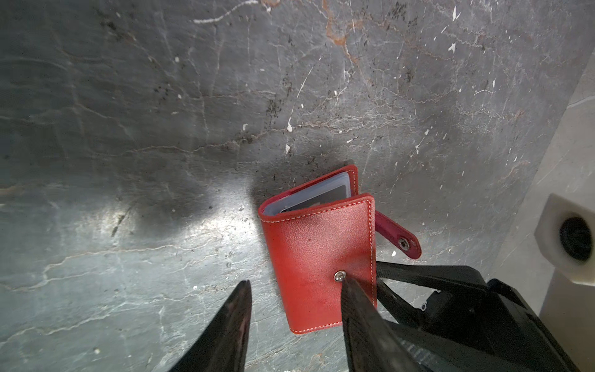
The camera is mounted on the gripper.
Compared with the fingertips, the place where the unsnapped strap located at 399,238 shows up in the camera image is higher.
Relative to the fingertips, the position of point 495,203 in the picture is higher.
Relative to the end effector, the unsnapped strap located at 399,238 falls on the right.
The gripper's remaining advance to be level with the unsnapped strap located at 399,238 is 2 in.
